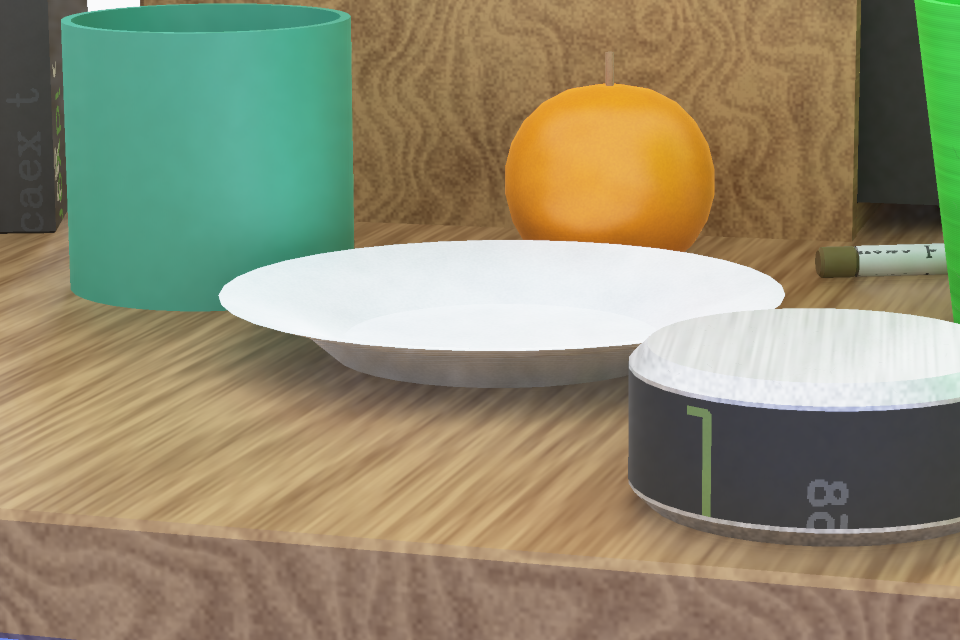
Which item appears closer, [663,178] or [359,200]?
[663,178]

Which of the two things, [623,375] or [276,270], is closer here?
[623,375]

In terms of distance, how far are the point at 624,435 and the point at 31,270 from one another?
279mm

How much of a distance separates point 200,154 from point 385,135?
6.17 inches

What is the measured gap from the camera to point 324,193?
2.832ft

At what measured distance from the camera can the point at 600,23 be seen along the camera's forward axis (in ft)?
3.157

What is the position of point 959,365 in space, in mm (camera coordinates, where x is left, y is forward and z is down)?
(-101, 617, 10)

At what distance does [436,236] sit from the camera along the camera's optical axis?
97.0cm

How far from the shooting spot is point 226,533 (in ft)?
2.052

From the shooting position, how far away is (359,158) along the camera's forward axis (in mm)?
994

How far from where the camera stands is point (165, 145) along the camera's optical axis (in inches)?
33.14

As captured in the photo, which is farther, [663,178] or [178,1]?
[178,1]

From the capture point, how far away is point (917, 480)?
1.982ft

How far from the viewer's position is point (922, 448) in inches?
23.75

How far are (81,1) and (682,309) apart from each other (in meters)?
0.363

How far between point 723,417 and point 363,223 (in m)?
0.402

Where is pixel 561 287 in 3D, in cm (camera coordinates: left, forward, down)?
(-2.4, 84.2, -0.9)
